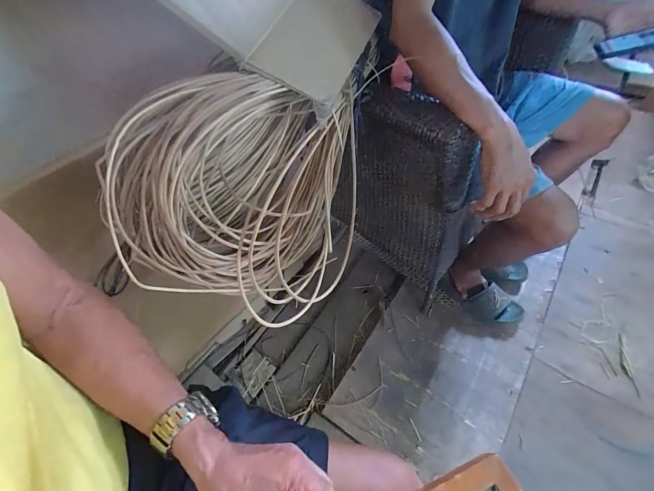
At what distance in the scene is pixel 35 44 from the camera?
584 millimetres

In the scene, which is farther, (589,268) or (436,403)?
(589,268)

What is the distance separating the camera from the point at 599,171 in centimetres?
120.8

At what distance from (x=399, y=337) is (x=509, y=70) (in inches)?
28.56

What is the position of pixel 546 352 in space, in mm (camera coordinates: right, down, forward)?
(586, 285, 852)

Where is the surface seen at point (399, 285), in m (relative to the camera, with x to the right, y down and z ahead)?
(0.231, 0.128, 1.016)

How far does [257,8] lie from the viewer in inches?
19.66

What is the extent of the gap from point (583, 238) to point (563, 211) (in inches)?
27.01

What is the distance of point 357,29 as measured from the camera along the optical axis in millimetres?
637

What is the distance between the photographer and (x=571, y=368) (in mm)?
818

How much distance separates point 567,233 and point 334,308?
0.637 meters

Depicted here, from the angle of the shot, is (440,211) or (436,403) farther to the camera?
(436,403)

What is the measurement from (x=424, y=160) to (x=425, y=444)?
0.644 metres

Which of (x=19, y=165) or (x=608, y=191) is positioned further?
(x=608, y=191)

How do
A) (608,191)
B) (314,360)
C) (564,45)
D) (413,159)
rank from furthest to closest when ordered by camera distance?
(608,191) → (314,360) → (564,45) → (413,159)

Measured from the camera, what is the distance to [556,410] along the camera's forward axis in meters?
0.761

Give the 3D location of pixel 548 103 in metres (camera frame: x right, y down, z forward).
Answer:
(0.463, -0.298, 0.667)

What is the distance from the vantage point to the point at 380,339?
926mm

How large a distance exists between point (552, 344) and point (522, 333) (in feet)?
0.237

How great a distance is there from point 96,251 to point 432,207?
0.714 meters

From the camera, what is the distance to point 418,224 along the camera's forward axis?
71.2 centimetres

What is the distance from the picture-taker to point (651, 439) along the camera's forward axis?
716 mm

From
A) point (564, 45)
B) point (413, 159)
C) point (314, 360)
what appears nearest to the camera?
point (413, 159)
